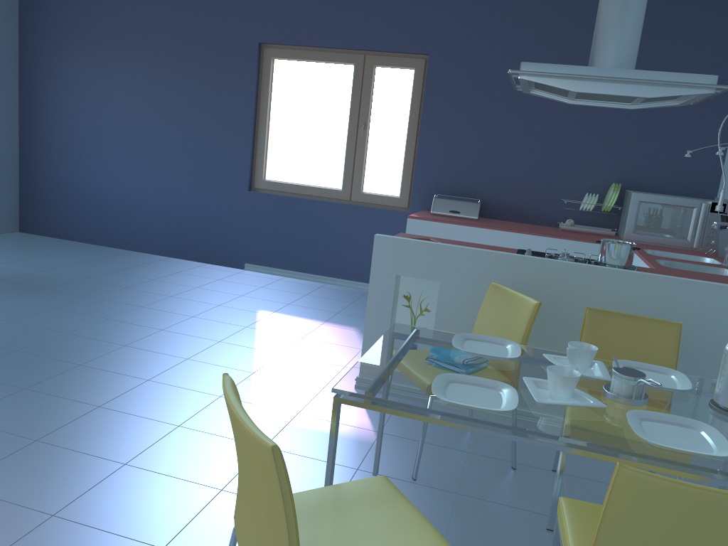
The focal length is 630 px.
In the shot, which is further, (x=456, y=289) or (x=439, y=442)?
(x=456, y=289)

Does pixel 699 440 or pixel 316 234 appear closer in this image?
pixel 699 440

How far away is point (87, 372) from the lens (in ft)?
10.1

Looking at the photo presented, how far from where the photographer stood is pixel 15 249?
5538 millimetres

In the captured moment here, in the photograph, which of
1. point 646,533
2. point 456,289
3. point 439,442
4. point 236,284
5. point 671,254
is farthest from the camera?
point 236,284

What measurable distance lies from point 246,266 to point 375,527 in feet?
14.7

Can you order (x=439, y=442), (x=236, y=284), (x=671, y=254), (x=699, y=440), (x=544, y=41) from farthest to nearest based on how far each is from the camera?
1. (x=236, y=284)
2. (x=544, y=41)
3. (x=671, y=254)
4. (x=439, y=442)
5. (x=699, y=440)

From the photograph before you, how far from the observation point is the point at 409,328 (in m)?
2.28

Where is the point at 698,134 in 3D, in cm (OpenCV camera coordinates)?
(242, -100, 456)

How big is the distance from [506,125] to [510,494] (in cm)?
327

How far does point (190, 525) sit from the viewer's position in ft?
6.47

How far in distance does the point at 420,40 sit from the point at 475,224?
5.22 ft

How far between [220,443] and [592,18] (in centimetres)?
400

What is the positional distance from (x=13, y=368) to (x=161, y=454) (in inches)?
44.8

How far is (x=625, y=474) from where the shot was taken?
114cm

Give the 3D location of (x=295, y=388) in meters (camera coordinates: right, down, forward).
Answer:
(-0.34, 0.58, 3.14)

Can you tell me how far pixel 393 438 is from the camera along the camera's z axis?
2716 millimetres

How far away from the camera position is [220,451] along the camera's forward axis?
8.02ft

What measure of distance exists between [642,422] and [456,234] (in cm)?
301

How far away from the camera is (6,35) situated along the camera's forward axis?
5.85 m

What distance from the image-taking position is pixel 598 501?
238cm

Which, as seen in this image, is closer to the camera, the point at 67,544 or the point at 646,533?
the point at 646,533

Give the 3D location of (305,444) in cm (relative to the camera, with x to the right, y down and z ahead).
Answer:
(-24, 70, 257)
